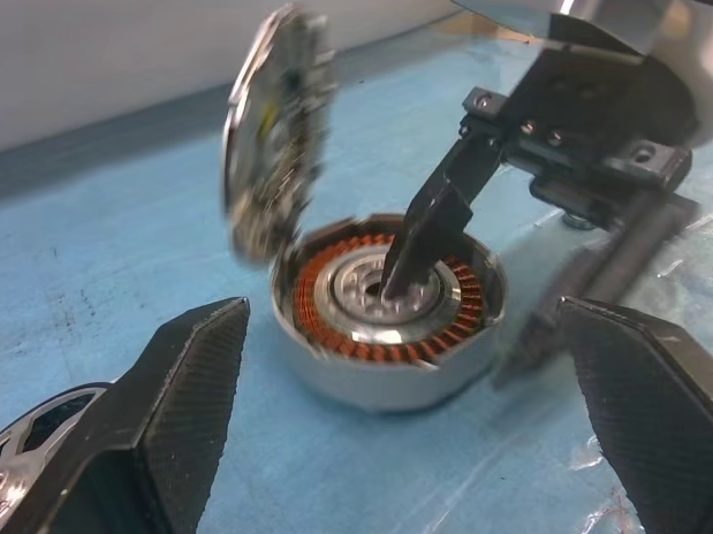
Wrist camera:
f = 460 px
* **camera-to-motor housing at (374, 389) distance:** 15.9cm
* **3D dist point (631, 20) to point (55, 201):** 39.4cm
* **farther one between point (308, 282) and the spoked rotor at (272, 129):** Point (308, 282)
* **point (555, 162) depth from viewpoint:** 14.5cm
